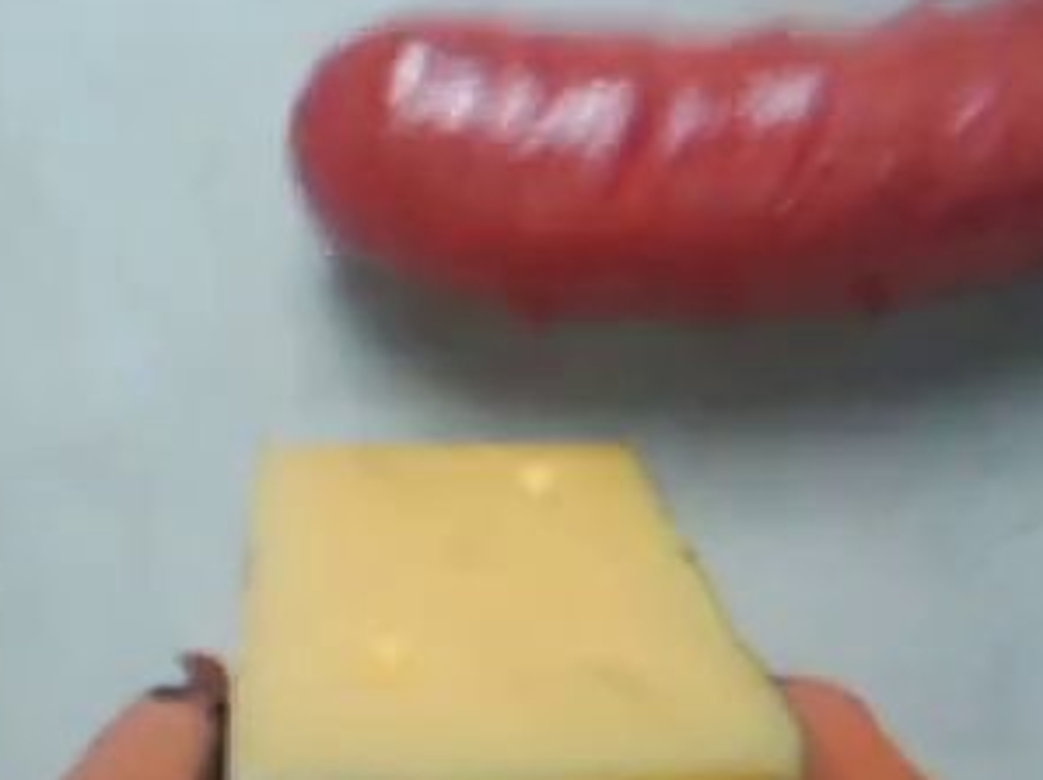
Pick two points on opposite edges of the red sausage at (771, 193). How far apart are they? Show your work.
Actual size: about 2.8 cm
Endpoints: (762, 29), (779, 312)
Size in pixels = sqrt((779 - 762)^2 + (312 - 29)^2) = 284 px
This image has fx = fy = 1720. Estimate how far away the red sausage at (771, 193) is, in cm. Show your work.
Distance from the camera = focal length * actual size / size in pixels = 1720 * 2.8 / 284 = 17.0 cm
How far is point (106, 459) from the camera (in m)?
0.18
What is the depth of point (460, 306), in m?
0.19
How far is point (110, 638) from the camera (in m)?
0.18
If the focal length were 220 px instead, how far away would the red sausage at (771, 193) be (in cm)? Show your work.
Distance from the camera = focal length * actual size / size in pixels = 220 * 2.8 / 284 = 2.2 cm
